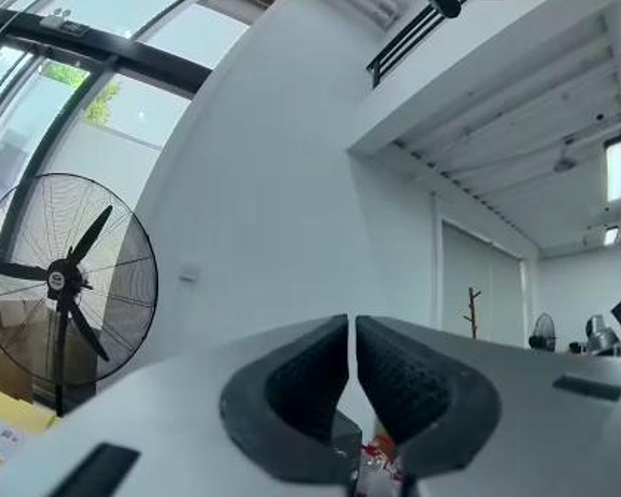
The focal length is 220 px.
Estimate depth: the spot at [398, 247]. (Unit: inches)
Maybe 81 in.

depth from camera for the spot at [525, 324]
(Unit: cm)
It's roughly 372 cm from the lens.

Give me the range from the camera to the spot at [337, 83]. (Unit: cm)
198 cm or so.

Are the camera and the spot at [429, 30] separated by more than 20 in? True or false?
True

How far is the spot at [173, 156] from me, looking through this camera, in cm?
Close to 133 cm.

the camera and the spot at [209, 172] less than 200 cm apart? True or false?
True

